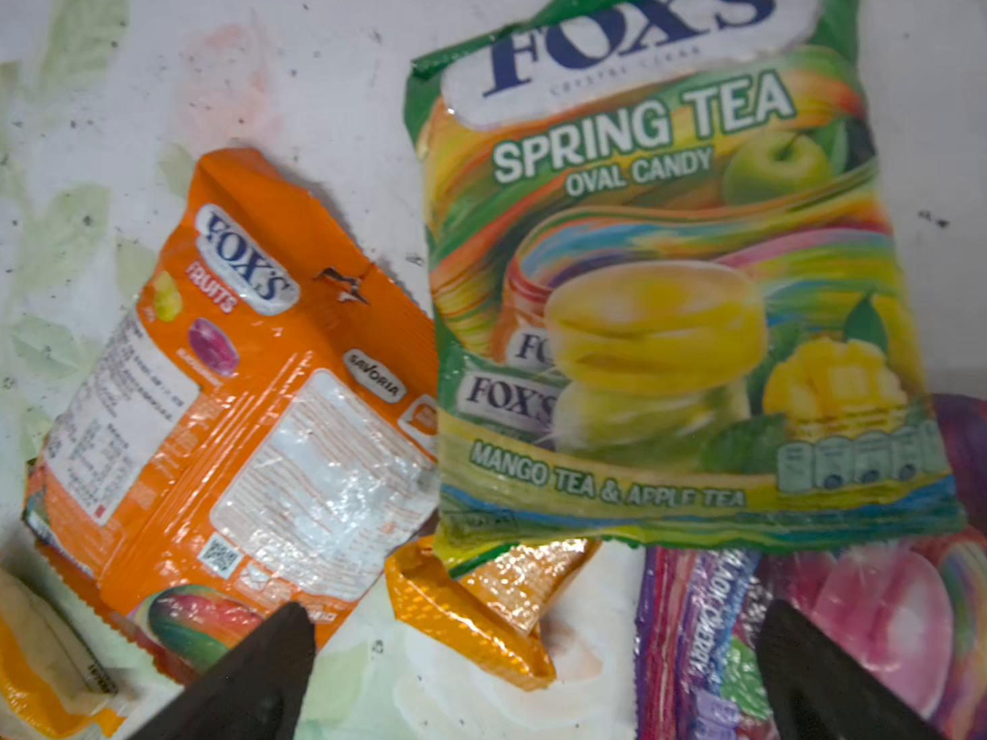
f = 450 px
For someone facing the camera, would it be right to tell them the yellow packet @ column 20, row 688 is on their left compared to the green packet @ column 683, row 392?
no
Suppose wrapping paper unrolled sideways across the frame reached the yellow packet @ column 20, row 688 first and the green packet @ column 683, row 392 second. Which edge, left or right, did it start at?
left
